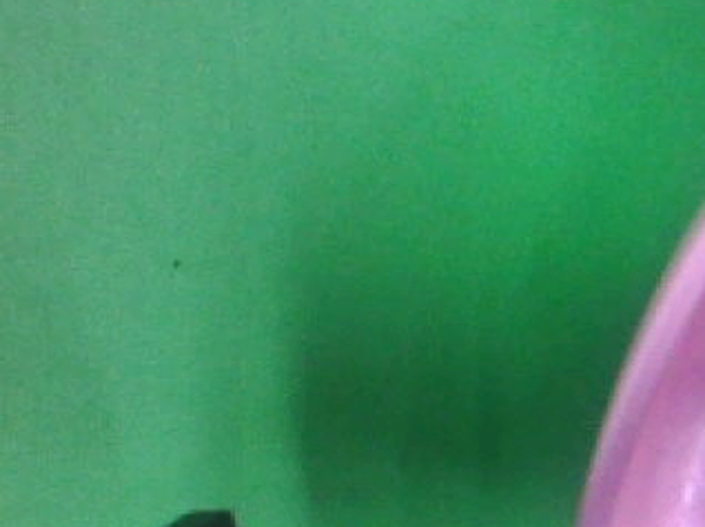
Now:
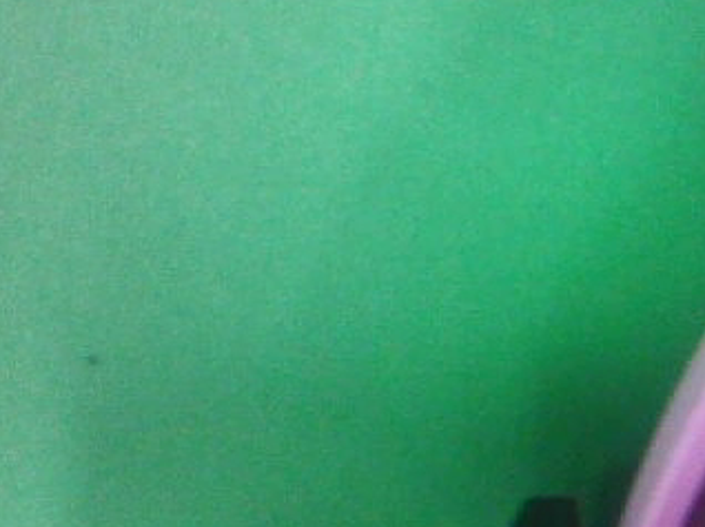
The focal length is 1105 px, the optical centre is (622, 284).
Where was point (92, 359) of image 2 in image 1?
[221, 268]
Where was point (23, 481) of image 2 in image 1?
[163, 372]
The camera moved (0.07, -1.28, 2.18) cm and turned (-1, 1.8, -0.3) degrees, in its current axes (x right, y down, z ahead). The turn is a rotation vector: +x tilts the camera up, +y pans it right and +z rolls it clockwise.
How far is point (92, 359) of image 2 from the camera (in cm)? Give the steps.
Same point in image 1: (221, 268)
Lens distortion: small
Without the rotation = (221, 268) rotated by (1, -1.8, 0.3) degrees = (181, 246)
Parallax in y = 246 - 359 = -113 px
Pixels from centre = 246 - 284 = -38 px
Depth = (focal length · move down - pixels from centre · move ahead) / parallax = (1105 · (-1.28) - (-38) · 2.18) / (-113) = (-1414.4 - (-82.84)) / (-113) = -1331.56 / (-113) = 11.8 cm
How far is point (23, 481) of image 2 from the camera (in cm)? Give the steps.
Same point in image 1: (163, 372)
Lens distortion: too large to triangulate
Depth by eye ≈ 12.1 cm
